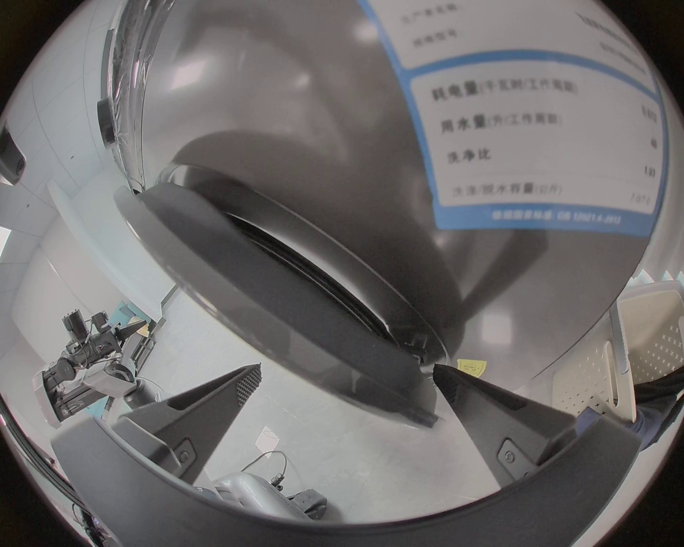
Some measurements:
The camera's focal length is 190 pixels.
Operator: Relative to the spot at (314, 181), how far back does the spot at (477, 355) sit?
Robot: 3.5 centimetres
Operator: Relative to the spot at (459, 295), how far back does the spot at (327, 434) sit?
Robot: 43.0 centimetres
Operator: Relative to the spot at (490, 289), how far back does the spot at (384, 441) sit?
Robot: 36.7 centimetres
